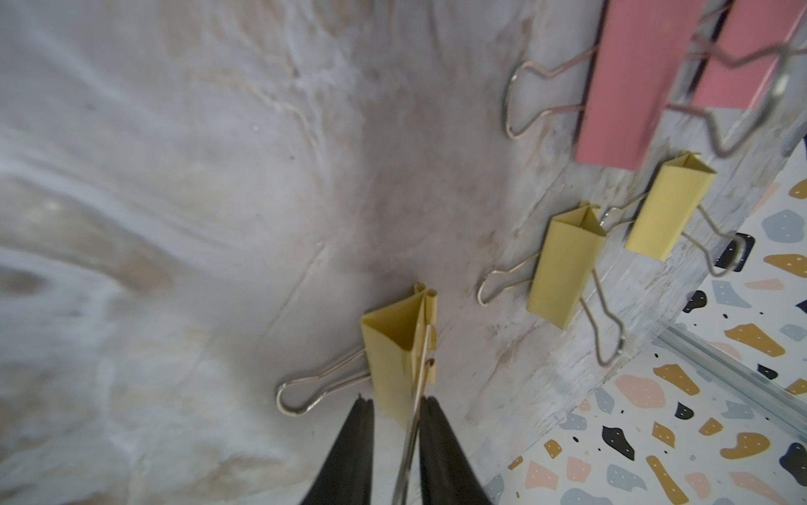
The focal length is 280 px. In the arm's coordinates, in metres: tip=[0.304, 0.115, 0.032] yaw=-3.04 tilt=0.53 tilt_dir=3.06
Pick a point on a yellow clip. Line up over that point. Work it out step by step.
Yellow clip: pixel (393, 354)
Where the gripper would land: (381, 379)
Error right in the picture ≈ 0.002 m
Error up in the picture ≈ 0.018 m
Picture right, in the arm's axes = (cos(yaw), sin(yaw)) = (cos(-3.04), sin(-3.04)) = (-0.995, -0.101)
Picture up, in the arm's axes = (-sin(yaw), cos(yaw)) = (0.101, -0.995)
Move = error right × picture right + error up × picture up = 0.002 × (-0.995, -0.101) + 0.018 × (0.101, -0.995) = (0.000, -0.018) m
New position = tip + move = (0.304, 0.115) + (0.000, -0.018) = (0.304, 0.097) m
Length of the move = √(0.000² + (-0.018)²) = 0.018 m
Lined up already (within 0.02 m)? 0.018 < 0.02, so yes
